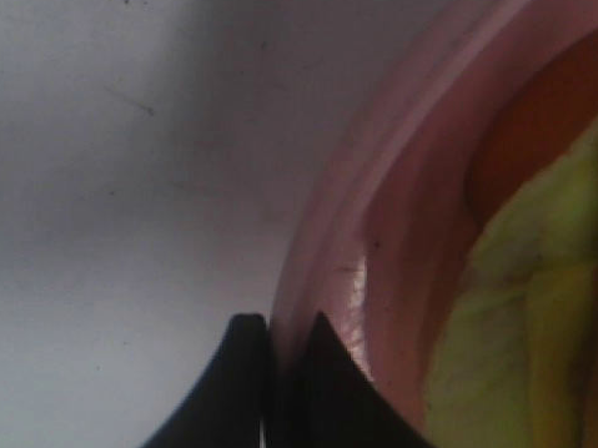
Operator: Tell me which of the spot at [68, 0] and the spot at [274, 174] sits nearer to the lens.
Robot: the spot at [68, 0]
Operator: Does the gap between the lens and the spot at [295, 19] exceed 30 cm? (yes/no)
Robot: no
Operator: Which has more distance from the camera: the spot at [165, 56] or the spot at [210, 417]?
Robot: the spot at [165, 56]
Operator: Distance between the spot at [176, 120] and the spot at [68, 0] please
(in centimetres)
Robot: 3.5 cm
Operator: Judge whether the spot at [176, 120] lies more than 8.3 cm away from the camera. (yes/no)
Robot: yes
